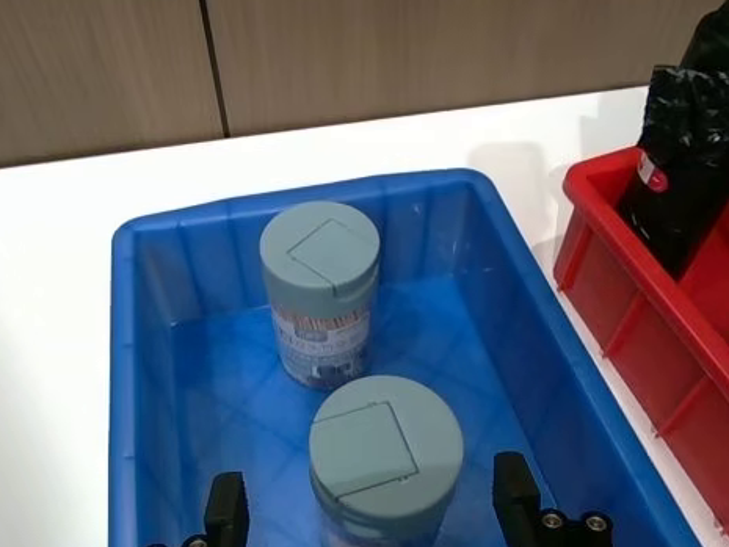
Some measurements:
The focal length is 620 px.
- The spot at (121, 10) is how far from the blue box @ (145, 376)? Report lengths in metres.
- About 0.237 m.
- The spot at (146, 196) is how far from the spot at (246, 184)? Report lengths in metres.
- About 0.065 m.
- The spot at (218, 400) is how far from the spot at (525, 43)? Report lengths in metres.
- About 0.327 m.
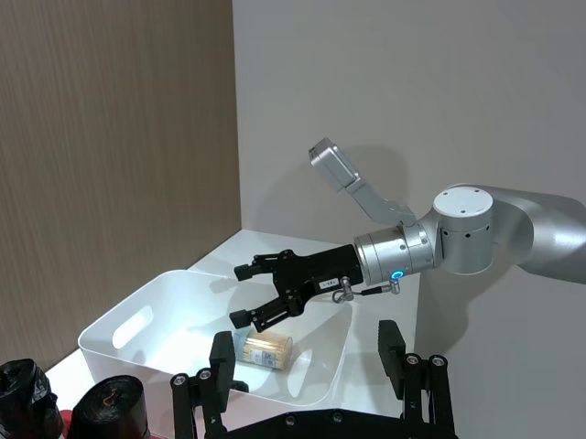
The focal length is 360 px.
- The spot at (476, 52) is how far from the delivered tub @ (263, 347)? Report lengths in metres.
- About 0.673 m.
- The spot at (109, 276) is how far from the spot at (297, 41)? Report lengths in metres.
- About 0.624 m.
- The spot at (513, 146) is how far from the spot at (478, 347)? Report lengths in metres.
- About 0.483 m.
